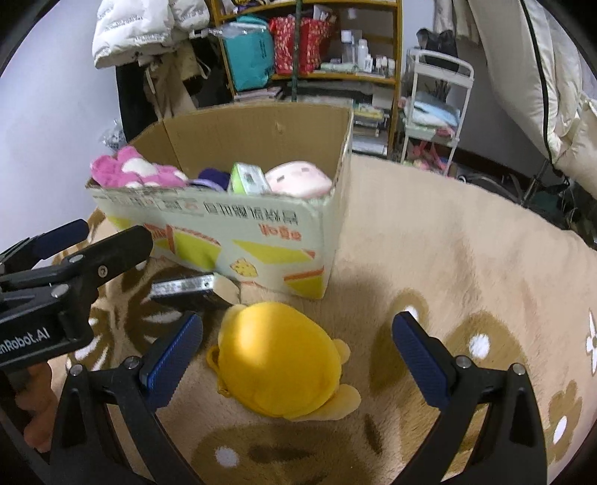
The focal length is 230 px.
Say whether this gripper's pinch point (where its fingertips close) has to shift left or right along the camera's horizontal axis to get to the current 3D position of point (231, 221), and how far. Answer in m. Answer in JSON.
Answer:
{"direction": "left", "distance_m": 0.040}

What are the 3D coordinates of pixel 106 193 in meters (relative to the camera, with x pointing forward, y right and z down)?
(0.144, -0.165, -0.047)

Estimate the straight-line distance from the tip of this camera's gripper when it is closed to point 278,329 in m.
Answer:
0.02

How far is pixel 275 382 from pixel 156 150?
0.30m

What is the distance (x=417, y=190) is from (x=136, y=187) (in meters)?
0.31

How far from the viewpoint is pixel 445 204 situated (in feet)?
0.82

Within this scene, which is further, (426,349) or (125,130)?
(125,130)

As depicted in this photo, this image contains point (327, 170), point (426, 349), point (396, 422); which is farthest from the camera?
point (327, 170)

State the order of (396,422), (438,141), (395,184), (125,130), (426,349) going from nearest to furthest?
(426,349) → (396,422) → (395,184) → (438,141) → (125,130)

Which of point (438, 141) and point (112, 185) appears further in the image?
point (438, 141)

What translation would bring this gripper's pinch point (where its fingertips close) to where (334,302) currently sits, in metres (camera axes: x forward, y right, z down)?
(0.064, 0.030, 0.011)

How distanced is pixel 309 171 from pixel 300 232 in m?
0.10

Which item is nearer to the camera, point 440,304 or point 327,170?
point 440,304

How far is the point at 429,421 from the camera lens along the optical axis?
120 mm

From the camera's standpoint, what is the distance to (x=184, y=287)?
15.7cm

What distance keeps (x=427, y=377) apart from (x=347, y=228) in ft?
0.61

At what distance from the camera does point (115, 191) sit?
0.14m

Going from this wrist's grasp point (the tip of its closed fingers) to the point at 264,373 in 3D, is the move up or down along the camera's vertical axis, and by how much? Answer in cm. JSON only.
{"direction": "down", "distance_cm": 4.2}

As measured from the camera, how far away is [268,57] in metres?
0.65

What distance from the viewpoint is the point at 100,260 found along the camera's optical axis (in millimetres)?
71

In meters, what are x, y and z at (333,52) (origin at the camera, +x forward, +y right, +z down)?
(0.685, 0.146, -0.804)

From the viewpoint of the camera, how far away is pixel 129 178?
15.8 cm

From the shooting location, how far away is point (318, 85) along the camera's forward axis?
761mm

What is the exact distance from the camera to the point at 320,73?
68.2cm

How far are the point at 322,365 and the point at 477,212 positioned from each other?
0.924 feet

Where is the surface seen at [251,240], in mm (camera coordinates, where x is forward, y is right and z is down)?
(144, -29, -4)

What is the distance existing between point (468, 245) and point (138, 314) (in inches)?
14.66
